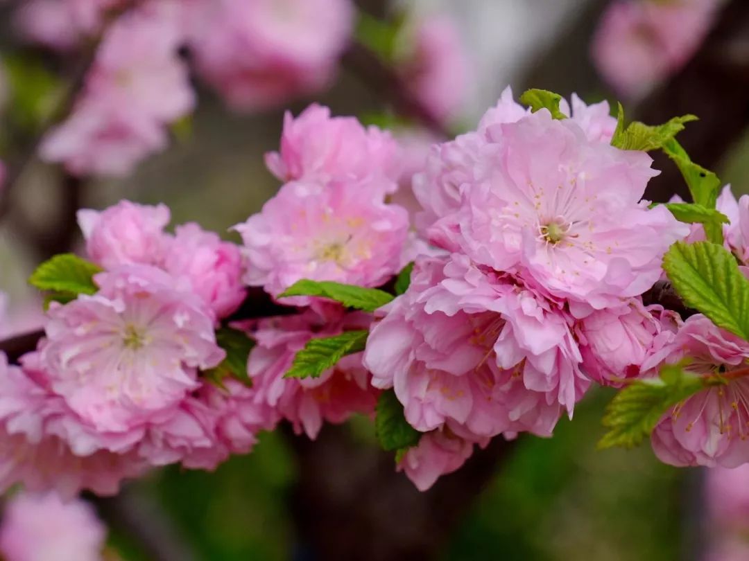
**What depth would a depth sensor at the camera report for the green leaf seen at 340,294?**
Depth: 0.214 meters.

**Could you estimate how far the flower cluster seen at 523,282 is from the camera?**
The camera is 0.199 meters from the flower cluster seen at 523,282.

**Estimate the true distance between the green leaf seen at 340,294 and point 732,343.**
My estimate is 0.064 meters.

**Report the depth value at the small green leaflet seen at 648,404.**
Looks like 0.192 meters.

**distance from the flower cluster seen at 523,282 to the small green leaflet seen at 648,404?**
Looks like 0.027 meters.

